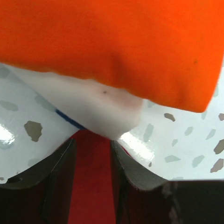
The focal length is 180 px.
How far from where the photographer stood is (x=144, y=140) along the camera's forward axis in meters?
0.188

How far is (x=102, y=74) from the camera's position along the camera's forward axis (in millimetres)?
89

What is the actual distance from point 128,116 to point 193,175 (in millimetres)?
143

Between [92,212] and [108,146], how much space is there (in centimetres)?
7.1

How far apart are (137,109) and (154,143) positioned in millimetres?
89

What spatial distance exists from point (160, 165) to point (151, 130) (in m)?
0.041

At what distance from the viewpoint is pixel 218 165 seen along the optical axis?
0.701 ft

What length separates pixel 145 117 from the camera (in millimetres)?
185

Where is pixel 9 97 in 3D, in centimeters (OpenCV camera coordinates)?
(-9.0, -1.3, 15.3)

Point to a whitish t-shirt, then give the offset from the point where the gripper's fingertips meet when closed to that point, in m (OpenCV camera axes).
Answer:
(95, 102), offset (0.006, -0.031, -0.039)

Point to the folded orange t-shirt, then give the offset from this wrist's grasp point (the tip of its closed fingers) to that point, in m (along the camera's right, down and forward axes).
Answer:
(90, 42), offset (0.007, -0.055, -0.071)

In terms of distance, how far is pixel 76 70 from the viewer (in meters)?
0.085

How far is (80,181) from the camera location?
0.175 m

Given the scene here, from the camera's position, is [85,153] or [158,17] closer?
[158,17]

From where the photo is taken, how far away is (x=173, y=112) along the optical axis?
0.192 metres

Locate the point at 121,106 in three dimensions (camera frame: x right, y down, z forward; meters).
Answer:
(0.005, -0.004, 0.112)

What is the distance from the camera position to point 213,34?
0.336 ft

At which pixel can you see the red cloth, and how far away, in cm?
(90, 186), 17.8 cm

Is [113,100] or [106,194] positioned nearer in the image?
[113,100]

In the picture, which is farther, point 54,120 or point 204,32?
point 54,120
